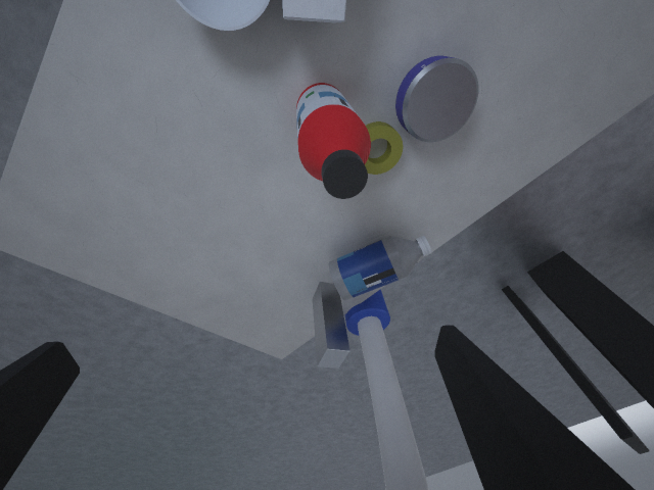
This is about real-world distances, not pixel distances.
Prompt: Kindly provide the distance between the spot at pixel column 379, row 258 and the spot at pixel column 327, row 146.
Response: 10 inches

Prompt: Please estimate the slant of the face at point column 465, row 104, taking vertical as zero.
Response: 90°

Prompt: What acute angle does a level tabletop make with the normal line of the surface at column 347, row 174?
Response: 90°

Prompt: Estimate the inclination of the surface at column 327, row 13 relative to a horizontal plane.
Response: 1°

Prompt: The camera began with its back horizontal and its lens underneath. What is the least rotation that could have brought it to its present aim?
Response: 38°

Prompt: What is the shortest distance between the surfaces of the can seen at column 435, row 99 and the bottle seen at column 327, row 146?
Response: 2 inches

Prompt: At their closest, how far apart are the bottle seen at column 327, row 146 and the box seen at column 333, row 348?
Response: 10 inches

